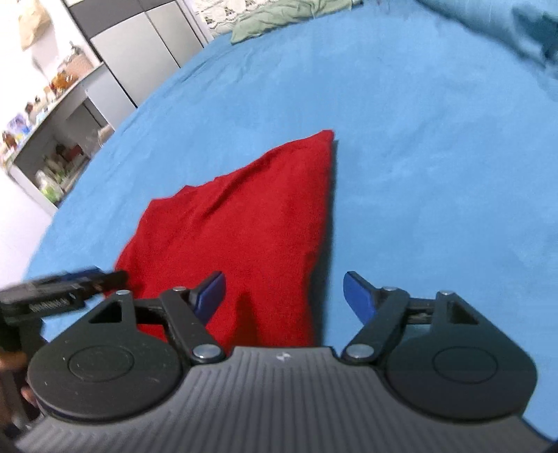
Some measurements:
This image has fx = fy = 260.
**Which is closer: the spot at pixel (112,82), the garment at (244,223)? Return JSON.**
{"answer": "garment at (244,223)"}

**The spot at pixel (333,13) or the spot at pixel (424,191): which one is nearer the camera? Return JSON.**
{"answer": "spot at pixel (424,191)"}

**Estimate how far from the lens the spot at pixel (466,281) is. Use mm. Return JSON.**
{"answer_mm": 137}

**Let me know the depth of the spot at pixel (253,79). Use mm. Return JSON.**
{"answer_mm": 553}

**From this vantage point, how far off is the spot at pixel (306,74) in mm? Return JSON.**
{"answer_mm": 453}

